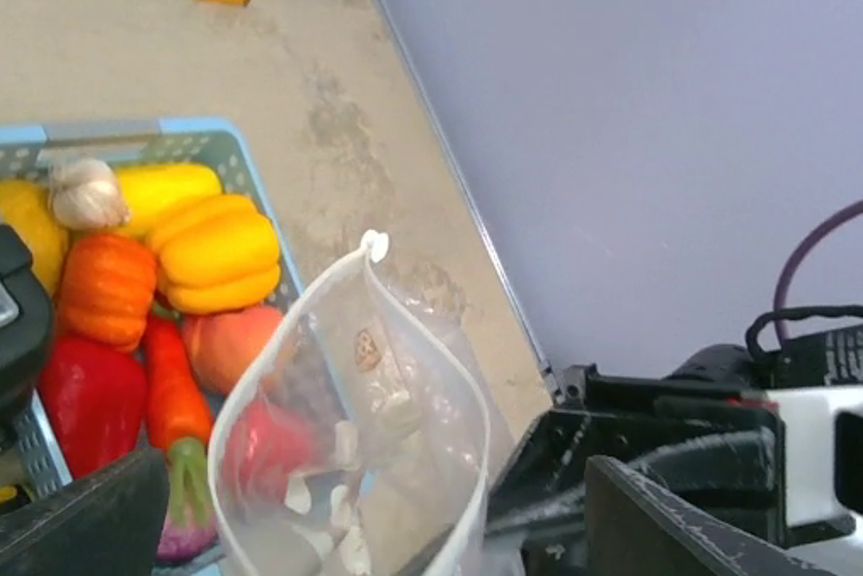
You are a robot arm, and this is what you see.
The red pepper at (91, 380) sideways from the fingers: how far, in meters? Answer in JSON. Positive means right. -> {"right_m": -0.184}
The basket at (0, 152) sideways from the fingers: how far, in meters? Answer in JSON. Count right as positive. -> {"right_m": -0.236}
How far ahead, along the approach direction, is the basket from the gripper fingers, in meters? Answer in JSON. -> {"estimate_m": 0.293}
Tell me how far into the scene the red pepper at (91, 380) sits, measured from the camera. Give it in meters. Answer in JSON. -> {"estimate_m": 0.439}
